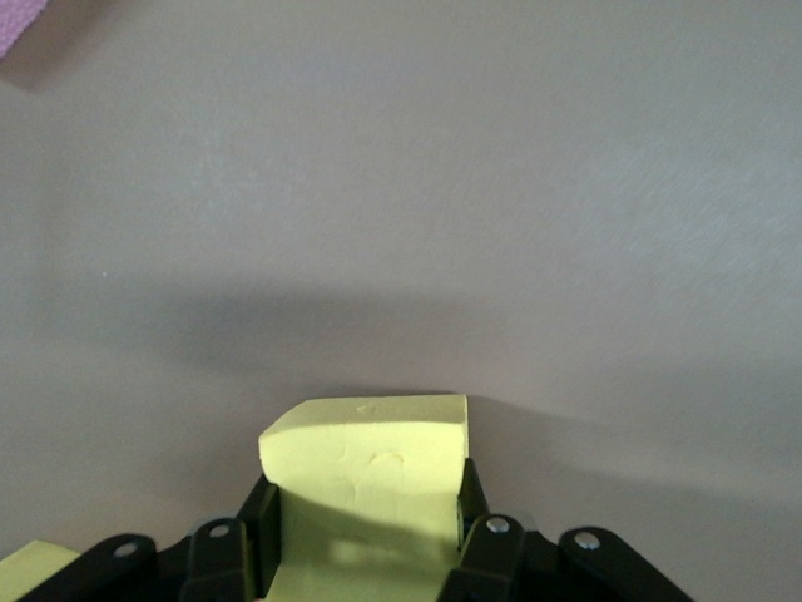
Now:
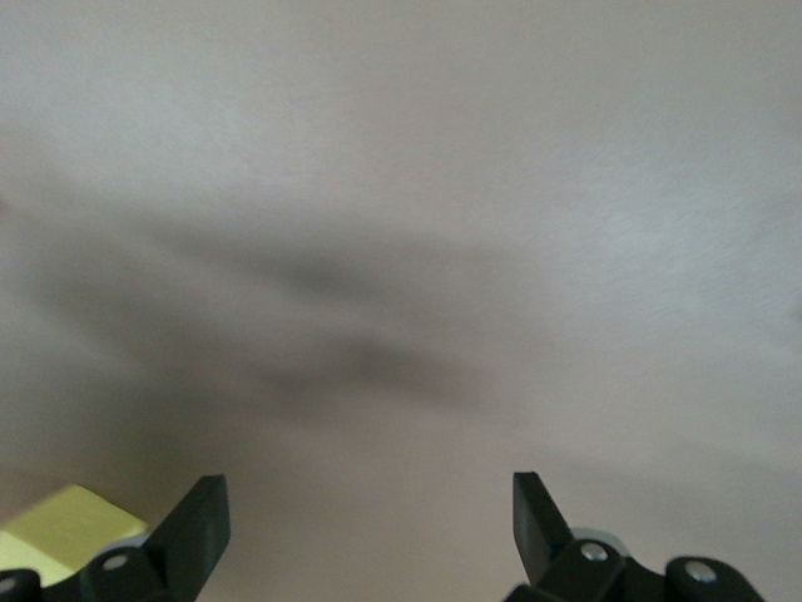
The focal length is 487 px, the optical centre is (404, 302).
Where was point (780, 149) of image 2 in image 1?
out of view
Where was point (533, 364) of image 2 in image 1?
out of view
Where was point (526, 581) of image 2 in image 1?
on the gripper
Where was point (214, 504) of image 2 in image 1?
on the gripper
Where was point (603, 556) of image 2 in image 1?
on the gripper
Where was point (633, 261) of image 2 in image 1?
out of view
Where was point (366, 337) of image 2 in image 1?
out of view
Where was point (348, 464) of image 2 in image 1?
out of view
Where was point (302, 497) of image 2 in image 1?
[777, 419]
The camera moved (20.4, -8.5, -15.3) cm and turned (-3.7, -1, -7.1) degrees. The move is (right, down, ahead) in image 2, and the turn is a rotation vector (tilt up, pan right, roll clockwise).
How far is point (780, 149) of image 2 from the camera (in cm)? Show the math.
In image 1: out of view, so can't triangulate
Depth by eye ≈ 24.8 cm
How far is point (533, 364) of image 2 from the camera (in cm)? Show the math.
In image 1: out of view, so can't triangulate
Depth by eye ≈ 28.8 cm
